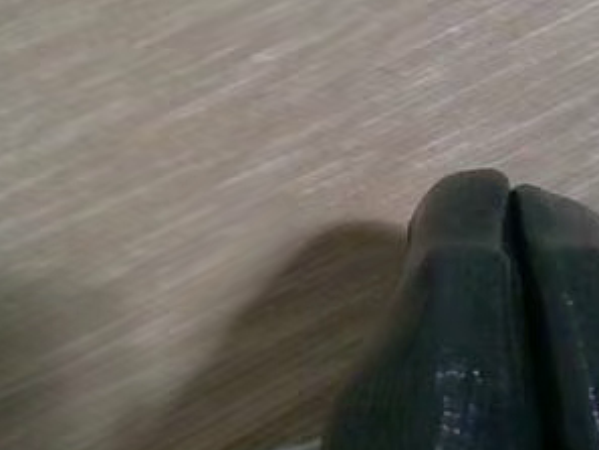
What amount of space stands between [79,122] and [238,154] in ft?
0.11

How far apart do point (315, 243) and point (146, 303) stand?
2.7 centimetres

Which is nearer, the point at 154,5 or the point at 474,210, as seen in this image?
the point at 474,210

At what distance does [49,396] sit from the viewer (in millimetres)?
128

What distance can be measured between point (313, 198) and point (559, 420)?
3.12 inches

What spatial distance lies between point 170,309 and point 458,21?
72 millimetres

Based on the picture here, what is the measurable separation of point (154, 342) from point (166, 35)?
0.07 metres

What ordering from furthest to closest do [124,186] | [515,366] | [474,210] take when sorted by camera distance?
[124,186] > [474,210] > [515,366]

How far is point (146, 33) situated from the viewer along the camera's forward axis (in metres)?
0.17

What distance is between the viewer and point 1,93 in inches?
6.62

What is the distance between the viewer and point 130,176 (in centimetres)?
14.8

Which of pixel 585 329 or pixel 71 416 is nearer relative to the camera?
pixel 585 329

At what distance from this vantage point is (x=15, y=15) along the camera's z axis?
0.594 feet

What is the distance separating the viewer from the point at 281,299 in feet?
0.41

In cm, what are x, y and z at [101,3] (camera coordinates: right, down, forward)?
(-4.1, -4.7, 17.6)

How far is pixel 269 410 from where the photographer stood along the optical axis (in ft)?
0.38

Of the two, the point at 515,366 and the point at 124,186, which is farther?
the point at 124,186

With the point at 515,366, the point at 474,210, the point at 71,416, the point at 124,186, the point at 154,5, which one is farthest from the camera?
the point at 154,5

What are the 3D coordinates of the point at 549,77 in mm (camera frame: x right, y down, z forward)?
(43, -25, 135)

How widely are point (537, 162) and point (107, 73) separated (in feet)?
0.28

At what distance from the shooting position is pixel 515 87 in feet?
0.45

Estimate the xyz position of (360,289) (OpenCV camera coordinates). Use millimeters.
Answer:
(9, 10, 124)

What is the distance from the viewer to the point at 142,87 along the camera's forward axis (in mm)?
159
